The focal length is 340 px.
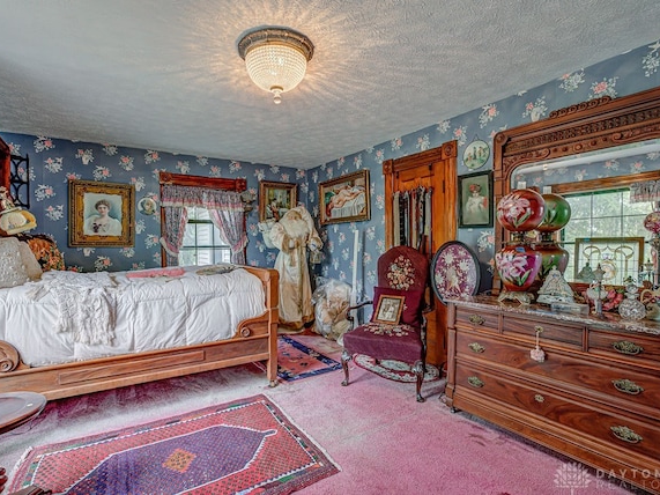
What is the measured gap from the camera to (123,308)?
7.96 feet

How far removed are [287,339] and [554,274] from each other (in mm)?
3165

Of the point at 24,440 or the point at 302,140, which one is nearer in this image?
the point at 24,440

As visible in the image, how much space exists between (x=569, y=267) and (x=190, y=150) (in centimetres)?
430

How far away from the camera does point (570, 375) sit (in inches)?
76.5

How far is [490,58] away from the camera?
7.49 feet

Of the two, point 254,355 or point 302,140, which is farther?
point 302,140

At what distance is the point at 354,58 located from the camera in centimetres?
225

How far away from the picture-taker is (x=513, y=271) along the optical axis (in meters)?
2.32

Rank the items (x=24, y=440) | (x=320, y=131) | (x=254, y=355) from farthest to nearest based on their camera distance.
(x=320, y=131) → (x=254, y=355) → (x=24, y=440)

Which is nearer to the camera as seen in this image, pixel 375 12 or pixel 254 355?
pixel 375 12

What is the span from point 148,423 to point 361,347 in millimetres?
1677

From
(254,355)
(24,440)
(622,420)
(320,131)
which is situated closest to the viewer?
(622,420)

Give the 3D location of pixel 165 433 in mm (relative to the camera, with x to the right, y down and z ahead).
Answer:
(-1090, 1229, 2190)

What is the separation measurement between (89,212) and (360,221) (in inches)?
132

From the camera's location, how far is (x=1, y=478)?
144 cm

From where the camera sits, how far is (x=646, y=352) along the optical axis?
1.70 m

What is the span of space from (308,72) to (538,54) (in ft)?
5.04

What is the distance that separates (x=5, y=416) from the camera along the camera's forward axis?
131 centimetres

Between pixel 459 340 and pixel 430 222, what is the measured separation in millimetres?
1425

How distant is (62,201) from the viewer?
3857 mm

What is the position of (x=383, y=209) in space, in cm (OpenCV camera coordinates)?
(65, -46, 416)

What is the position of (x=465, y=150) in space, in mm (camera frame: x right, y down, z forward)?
(1281, -918, 3232)
